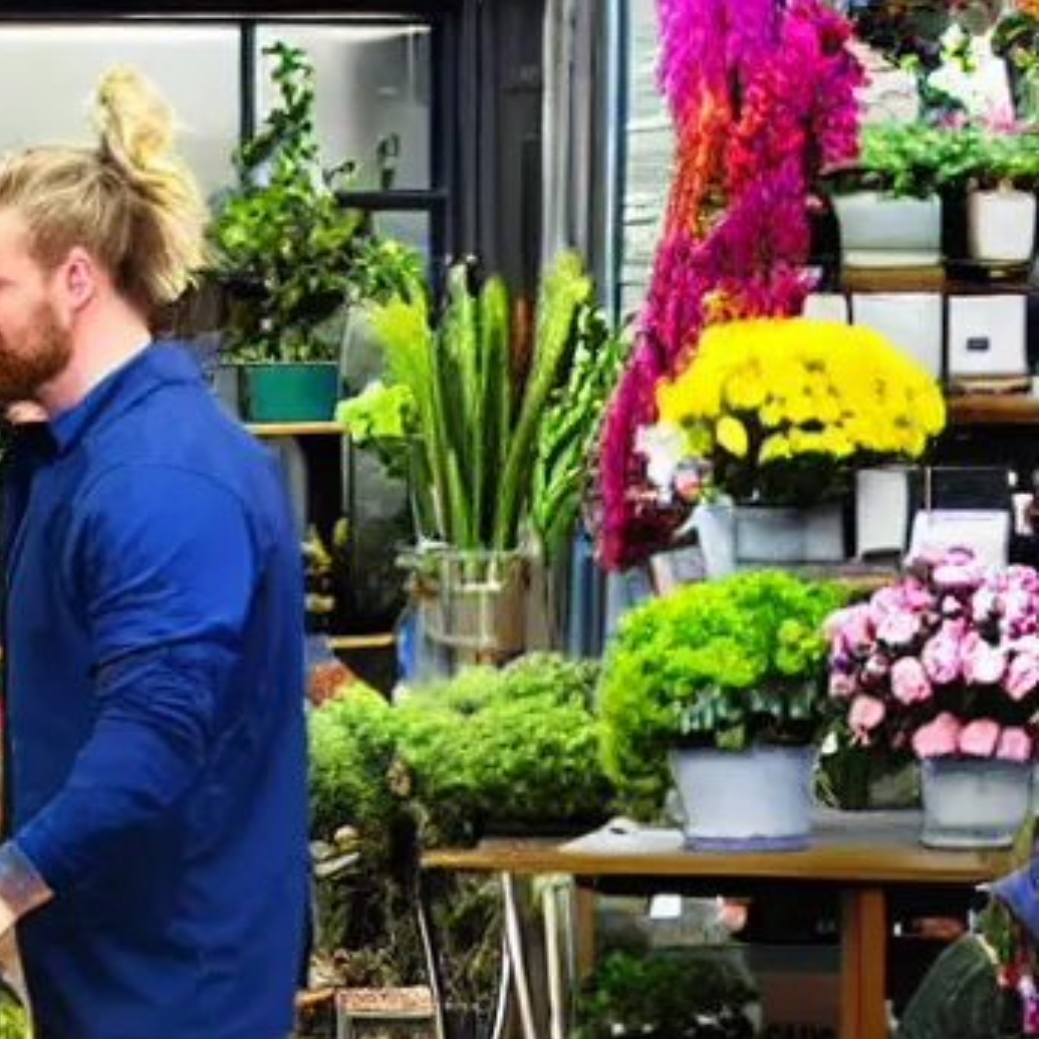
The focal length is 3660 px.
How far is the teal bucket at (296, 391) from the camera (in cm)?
904.7
